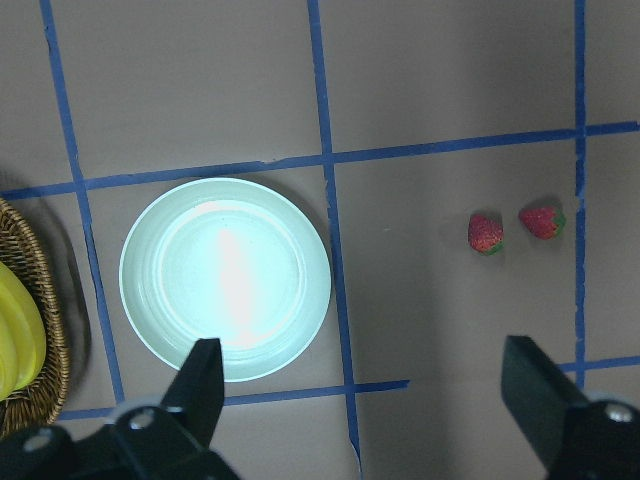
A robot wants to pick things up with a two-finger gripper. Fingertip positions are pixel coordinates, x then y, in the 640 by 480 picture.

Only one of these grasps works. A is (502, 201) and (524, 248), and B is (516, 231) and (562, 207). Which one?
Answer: B

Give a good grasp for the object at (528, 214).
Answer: [[529, 246], [550, 195]]

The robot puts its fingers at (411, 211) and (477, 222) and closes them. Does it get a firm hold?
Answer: No

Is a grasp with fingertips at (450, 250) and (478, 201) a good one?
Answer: No

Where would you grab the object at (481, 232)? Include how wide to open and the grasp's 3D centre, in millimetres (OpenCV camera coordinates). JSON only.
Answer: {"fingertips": [[467, 258], [495, 211]], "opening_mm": 53, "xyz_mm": [147, -3, 449]}

